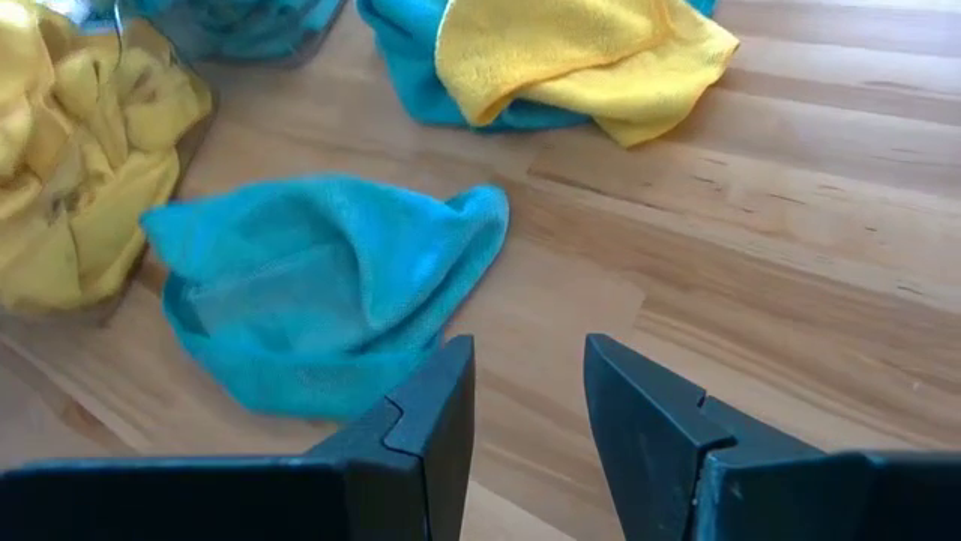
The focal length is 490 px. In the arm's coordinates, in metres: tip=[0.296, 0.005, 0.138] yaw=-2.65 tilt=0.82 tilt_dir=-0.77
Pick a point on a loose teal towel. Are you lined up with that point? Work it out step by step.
Loose teal towel: at (325, 293)
Spot straight below the gripper: (607, 424)
Gap right in the picture: about -0.160 m
Gap up in the picture: about 0.080 m
Picture right, in the arm's axes = (cos(yaw), sin(yaw)) = (cos(-2.65), sin(-2.65)) = (-0.882, -0.472)
Picture up, in the arm's axes = (-sin(yaw), cos(yaw)) = (0.472, -0.882)
Move = gap right * picture right + gap up * picture up = -0.160 * (-0.882, -0.472) + 0.080 * (0.472, -0.882) = (0.179, 0.005) m
Goal = tip + move = (0.296, 0.005) + (0.179, 0.005) = (0.475, 0.010) m
Distance to move = sqrt(0.179^2 + 0.005^2) = 0.179 m
Lined up (within 0.02 m)? 0.179 >= 0.02, so no
